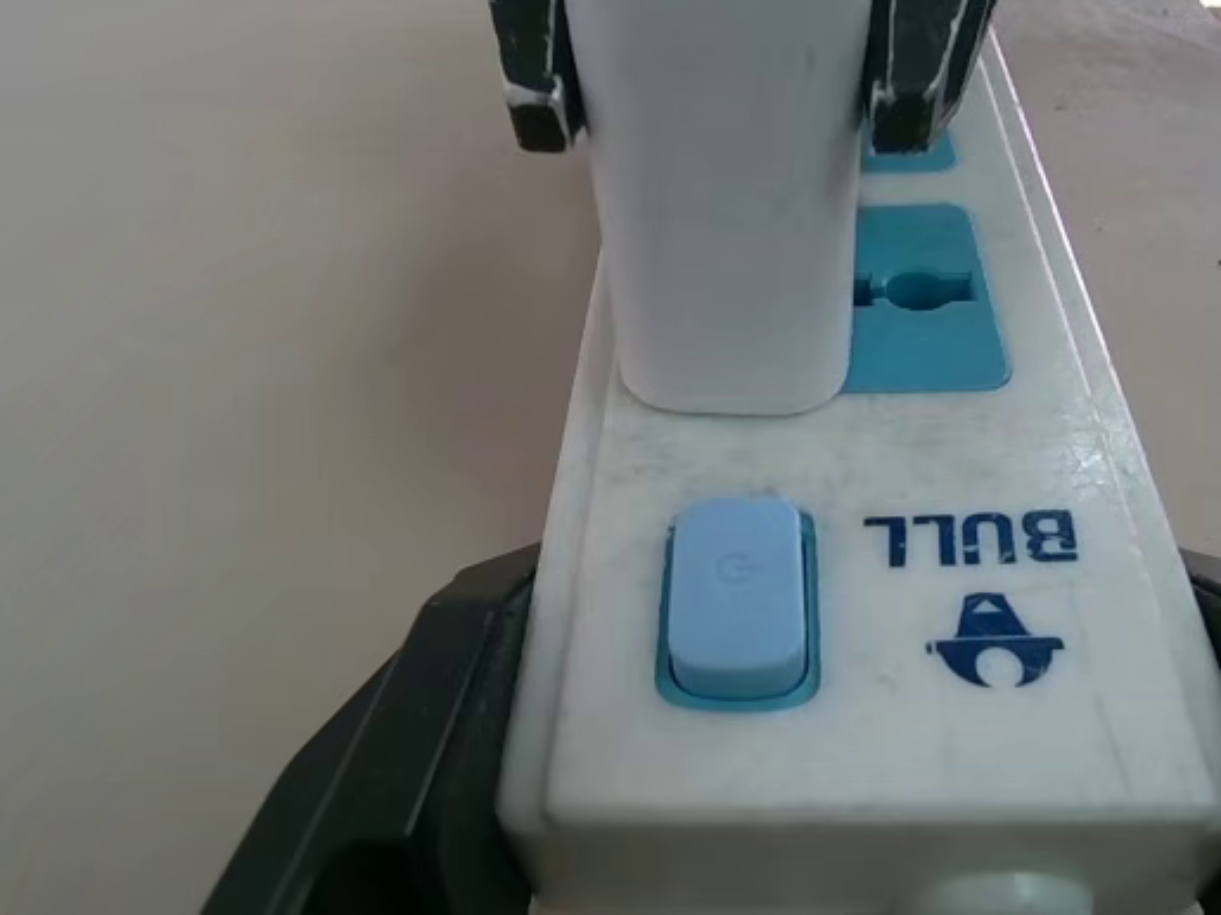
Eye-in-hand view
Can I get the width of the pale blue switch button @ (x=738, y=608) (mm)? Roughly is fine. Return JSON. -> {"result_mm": 11}
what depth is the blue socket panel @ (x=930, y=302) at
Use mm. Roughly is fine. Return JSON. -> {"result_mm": 109}
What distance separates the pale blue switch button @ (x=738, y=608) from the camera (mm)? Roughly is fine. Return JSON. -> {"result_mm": 76}
